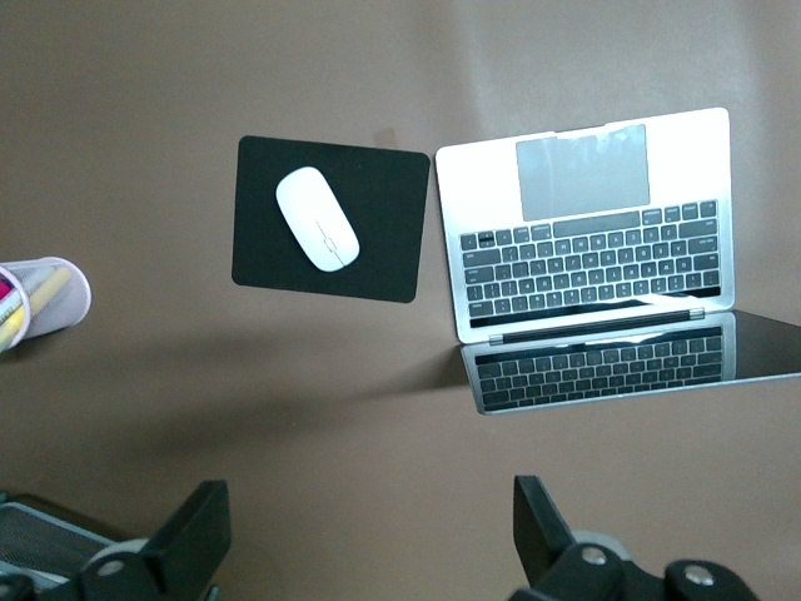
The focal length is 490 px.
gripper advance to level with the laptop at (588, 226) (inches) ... 14.1
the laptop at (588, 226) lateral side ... right
